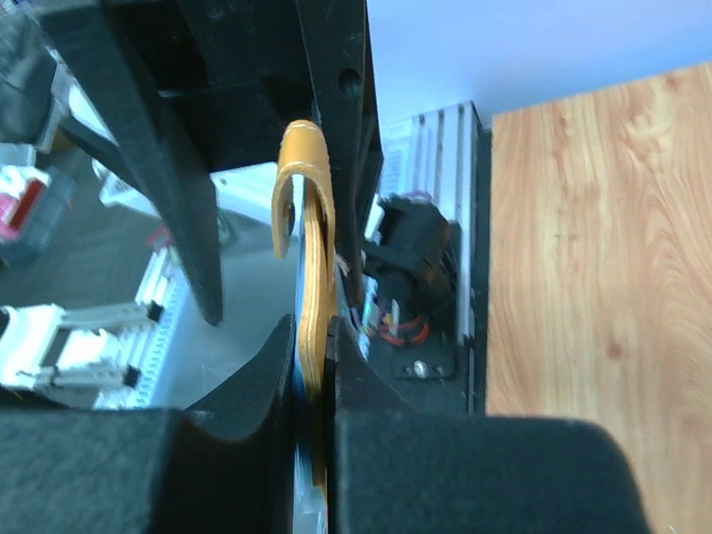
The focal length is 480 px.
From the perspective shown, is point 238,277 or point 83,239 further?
point 83,239

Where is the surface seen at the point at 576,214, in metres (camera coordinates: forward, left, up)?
(0.531, -0.241, 0.058)

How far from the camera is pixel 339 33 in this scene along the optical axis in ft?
0.490

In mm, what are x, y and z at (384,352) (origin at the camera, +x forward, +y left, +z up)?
(546, -32, -96)

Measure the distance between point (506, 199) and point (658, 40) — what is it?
256 mm

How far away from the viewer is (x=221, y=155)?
0.207 metres

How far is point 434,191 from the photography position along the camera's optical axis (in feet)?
2.102

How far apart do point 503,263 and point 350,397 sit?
0.487 metres

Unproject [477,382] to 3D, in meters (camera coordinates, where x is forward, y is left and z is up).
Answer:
(0.497, -0.125, -0.118)

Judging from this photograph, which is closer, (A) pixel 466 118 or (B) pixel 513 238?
(B) pixel 513 238

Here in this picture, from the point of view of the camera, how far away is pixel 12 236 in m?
2.973

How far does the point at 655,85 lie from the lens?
570 millimetres

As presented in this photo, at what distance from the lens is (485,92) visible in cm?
67.3

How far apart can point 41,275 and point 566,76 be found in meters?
3.184

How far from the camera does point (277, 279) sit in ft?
2.267

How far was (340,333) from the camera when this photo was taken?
0.404ft

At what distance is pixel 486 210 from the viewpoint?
0.596 metres

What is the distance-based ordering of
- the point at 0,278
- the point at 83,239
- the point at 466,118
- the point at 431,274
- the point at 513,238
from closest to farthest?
the point at 431,274 → the point at 513,238 → the point at 466,118 → the point at 83,239 → the point at 0,278

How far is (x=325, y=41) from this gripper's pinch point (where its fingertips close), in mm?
90

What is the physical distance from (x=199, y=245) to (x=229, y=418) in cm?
11.8

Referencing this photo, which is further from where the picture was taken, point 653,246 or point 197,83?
point 653,246

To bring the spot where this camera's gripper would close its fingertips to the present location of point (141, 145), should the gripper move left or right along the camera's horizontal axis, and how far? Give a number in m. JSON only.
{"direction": "left", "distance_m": 0.061}

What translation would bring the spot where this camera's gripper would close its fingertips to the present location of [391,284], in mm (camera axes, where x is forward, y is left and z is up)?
(306, -45, 2)

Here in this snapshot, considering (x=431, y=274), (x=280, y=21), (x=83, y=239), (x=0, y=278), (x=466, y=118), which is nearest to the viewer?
(x=280, y=21)

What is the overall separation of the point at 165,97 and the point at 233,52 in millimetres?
30

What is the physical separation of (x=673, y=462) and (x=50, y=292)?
309.8 centimetres

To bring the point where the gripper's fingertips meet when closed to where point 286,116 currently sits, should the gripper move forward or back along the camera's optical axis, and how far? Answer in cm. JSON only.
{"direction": "forward", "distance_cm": 4.9}
